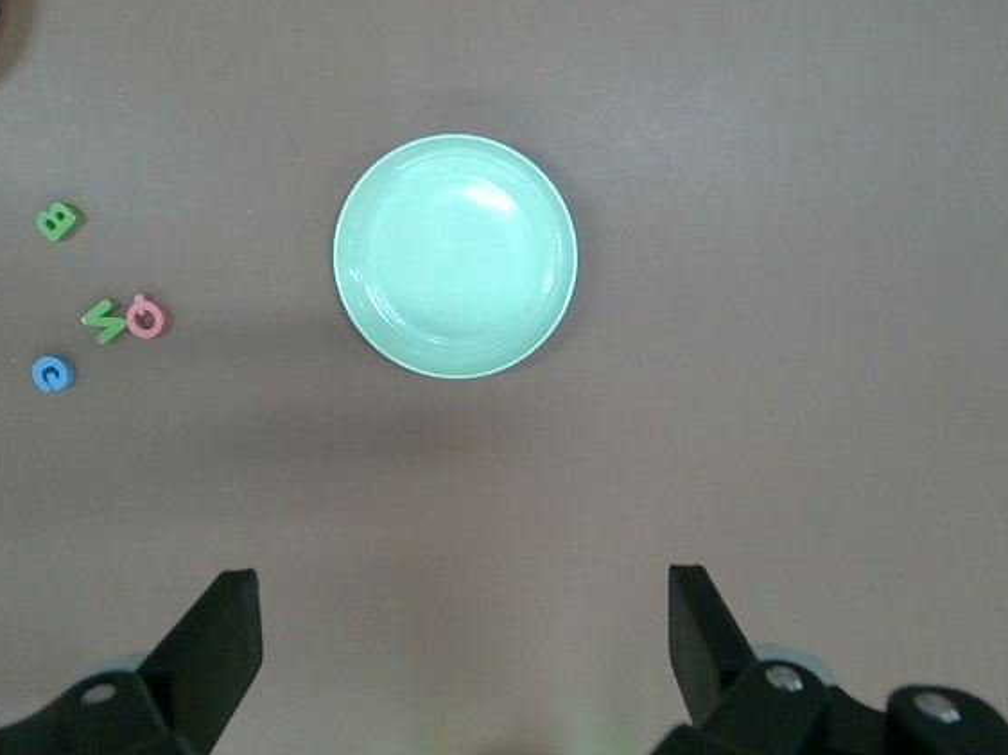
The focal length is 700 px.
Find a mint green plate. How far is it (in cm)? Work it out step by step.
Location: (456, 244)
Edges: (334, 256), (576, 256)
Apparent size = 576 − 334 = 242 px
Physical size ≈ 19.7 cm
Distance from the camera = focal length × physical size ÷ apparent size = 700 × 19.7 ÷ 242 = 57.0 cm
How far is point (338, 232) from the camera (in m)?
0.558
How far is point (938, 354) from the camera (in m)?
0.591
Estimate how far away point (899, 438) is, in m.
0.604
